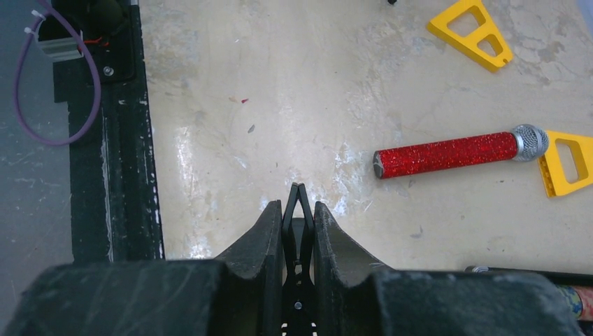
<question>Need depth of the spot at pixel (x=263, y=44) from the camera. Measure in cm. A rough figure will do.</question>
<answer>Close to 47 cm.</answer>
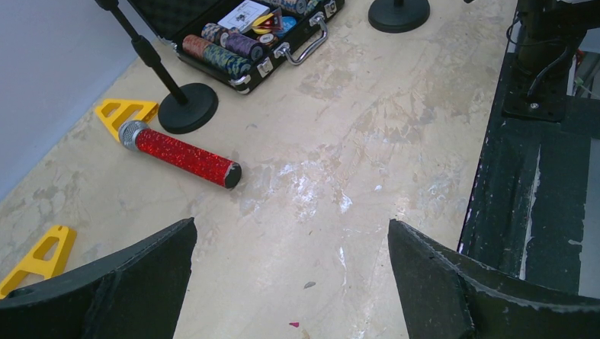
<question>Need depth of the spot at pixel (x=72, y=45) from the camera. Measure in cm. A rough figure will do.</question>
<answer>Close to 64 cm.</answer>
